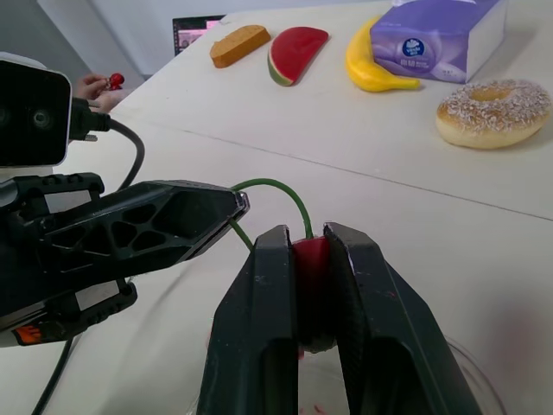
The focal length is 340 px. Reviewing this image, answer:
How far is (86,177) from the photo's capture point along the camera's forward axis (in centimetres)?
13.8

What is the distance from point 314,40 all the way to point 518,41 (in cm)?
27.2

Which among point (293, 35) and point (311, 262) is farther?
point (293, 35)

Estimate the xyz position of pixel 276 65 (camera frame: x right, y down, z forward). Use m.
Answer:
(0.000, -0.210, 0.490)

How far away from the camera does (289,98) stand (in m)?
0.470

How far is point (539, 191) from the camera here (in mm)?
262

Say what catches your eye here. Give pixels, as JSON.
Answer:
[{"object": "green stem", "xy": [276, 184]}]

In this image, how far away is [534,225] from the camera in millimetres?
247

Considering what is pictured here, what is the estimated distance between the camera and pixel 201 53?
69.3 cm

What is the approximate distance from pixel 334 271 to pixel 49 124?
0.454ft

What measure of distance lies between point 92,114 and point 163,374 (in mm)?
207

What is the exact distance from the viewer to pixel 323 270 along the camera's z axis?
86mm

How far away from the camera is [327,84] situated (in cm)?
46.0

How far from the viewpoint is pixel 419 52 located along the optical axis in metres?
0.376

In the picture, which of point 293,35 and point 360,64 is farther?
point 293,35

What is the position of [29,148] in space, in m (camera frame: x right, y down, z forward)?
(-0.102, -0.026, 0.140)

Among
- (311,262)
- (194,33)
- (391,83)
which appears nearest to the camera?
(311,262)
